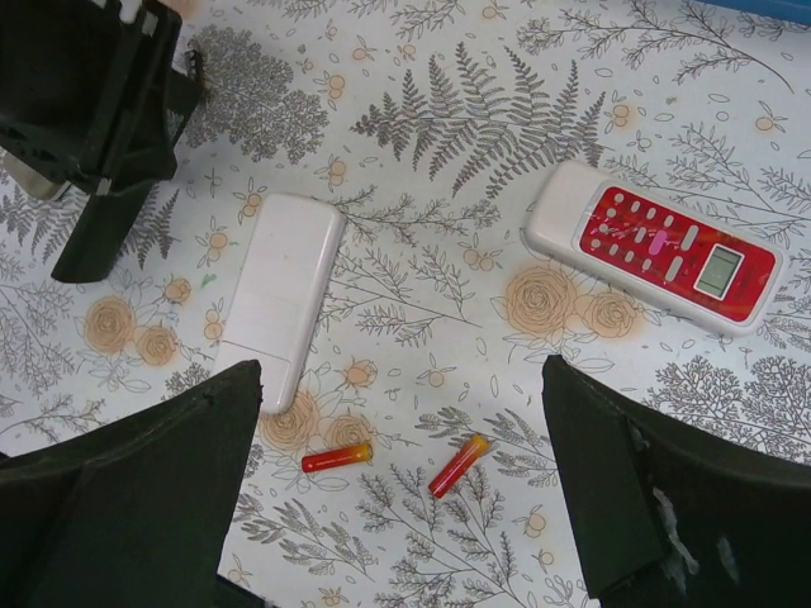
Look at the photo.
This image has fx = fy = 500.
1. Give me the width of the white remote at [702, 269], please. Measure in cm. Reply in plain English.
To grasp the white remote at [702, 269], the gripper must open about 5.4 centimeters.
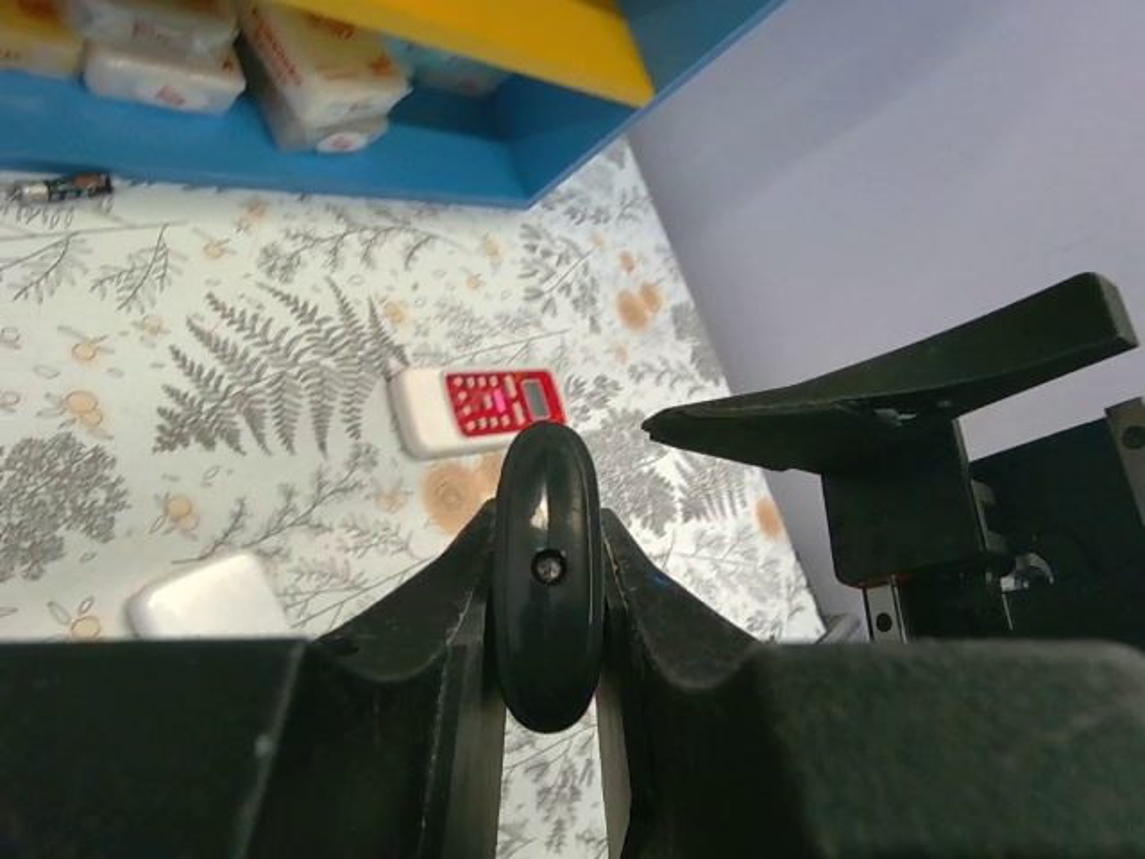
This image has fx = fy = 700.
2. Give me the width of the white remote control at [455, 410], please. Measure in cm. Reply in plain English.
To grasp the white remote control at [455, 410], the gripper must open about 5.4 centimeters.
